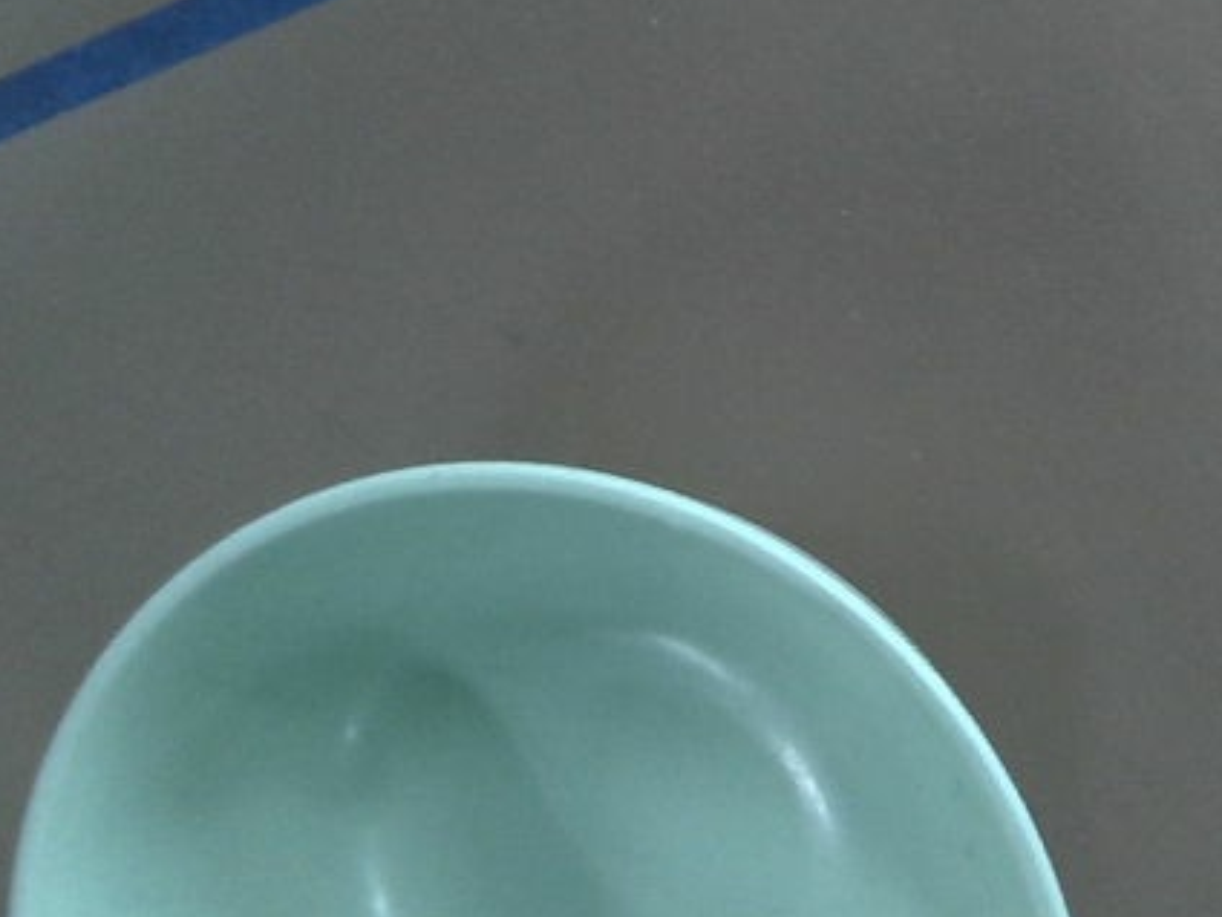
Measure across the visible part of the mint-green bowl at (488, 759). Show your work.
Real size ≈ 12.0 cm
Edges: (47, 762), (998, 762)
Size in the image = 998 − 47 = 951 px
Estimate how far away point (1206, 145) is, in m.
0.195
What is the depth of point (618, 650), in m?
0.205
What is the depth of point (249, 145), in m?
0.223
